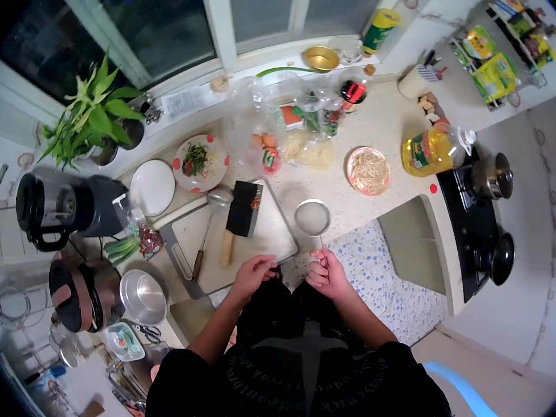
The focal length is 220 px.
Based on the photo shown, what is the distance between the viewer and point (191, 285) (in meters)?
0.688

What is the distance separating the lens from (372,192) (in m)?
0.738

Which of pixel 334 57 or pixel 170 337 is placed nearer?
pixel 334 57

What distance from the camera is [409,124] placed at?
802 mm

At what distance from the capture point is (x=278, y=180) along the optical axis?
0.738 m

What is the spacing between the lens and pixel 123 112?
1.068ft

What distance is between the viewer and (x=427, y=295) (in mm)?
1581

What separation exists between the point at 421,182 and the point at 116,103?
105.8 centimetres

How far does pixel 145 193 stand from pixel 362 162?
0.816 meters

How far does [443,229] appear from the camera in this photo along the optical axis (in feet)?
2.503

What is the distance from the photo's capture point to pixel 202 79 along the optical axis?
57.5 centimetres

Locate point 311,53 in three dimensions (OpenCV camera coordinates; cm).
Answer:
(10.9, -53.4, 59.0)

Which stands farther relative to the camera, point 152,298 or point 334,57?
point 152,298

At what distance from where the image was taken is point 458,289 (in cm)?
75.4

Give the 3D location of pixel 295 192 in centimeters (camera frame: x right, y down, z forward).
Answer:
(6.0, -5.7, 75.1)

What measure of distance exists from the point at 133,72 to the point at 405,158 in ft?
3.345

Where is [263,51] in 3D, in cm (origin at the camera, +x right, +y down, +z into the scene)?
(-5.3, -50.6, 56.0)

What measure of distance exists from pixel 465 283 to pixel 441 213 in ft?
1.482

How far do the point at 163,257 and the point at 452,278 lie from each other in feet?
4.234

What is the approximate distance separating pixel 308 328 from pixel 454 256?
2.830 ft
